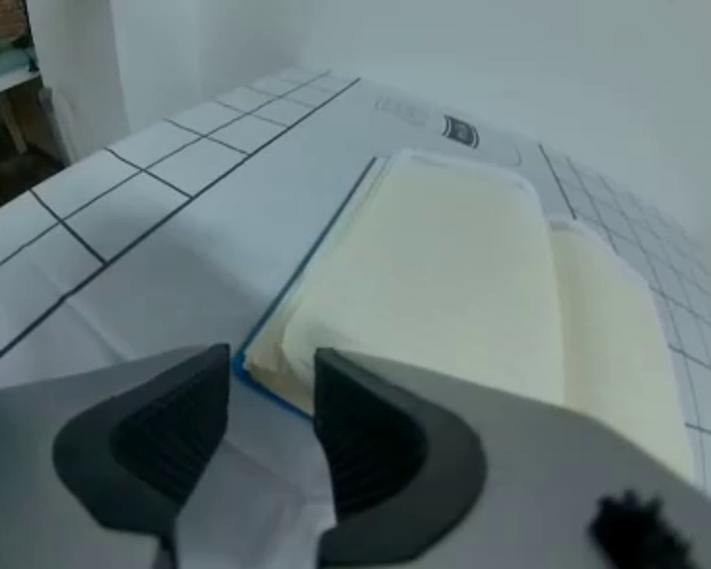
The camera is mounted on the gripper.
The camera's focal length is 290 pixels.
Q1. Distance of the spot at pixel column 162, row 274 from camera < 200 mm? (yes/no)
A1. Yes.

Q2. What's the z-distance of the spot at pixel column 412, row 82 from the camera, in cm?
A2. I'd say 38.9 cm.

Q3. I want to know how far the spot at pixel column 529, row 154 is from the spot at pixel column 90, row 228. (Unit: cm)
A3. ~48.4 cm

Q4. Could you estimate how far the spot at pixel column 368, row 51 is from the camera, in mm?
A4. It's roughly 365 mm from the lens.

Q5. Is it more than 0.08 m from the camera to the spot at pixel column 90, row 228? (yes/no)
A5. Yes.

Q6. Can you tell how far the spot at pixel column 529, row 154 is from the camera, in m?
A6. About 0.365 m from the camera.

